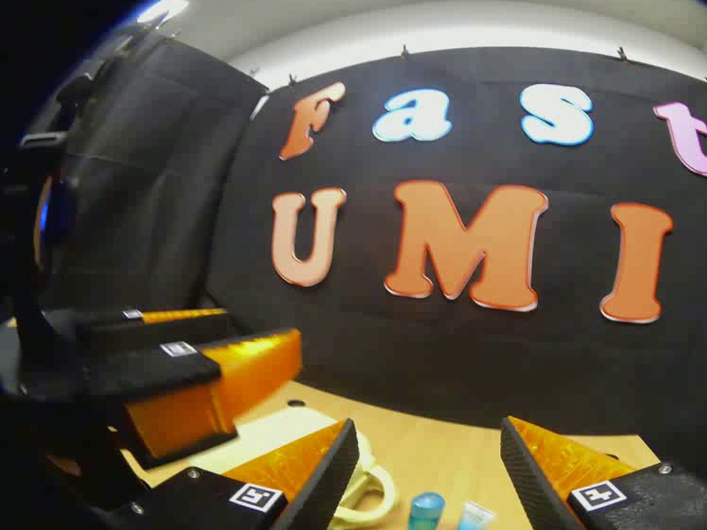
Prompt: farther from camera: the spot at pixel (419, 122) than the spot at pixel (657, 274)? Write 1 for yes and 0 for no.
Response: 1

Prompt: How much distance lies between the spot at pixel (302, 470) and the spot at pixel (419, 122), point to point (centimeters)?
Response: 86.4 cm

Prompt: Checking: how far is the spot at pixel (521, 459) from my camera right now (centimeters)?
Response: 8.5 cm

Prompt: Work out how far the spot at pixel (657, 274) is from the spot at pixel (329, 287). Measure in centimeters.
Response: 80.8 cm

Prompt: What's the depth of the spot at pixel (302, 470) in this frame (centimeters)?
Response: 9.1 cm

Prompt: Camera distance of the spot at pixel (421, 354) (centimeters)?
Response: 68.3 cm

